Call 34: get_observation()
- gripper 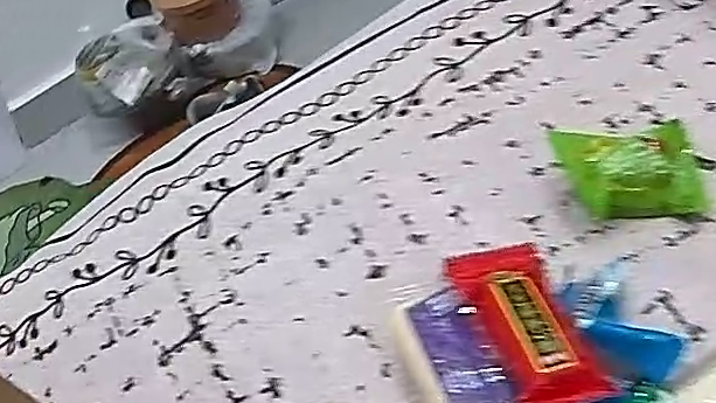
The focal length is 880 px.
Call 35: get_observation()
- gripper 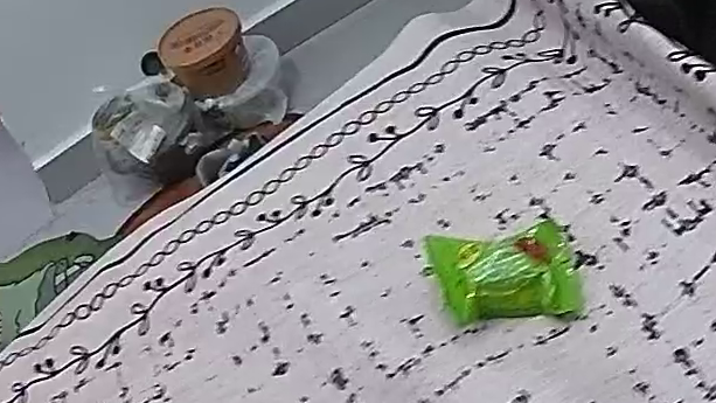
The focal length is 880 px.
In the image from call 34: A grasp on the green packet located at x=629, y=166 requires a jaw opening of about thirty-three millimetres.
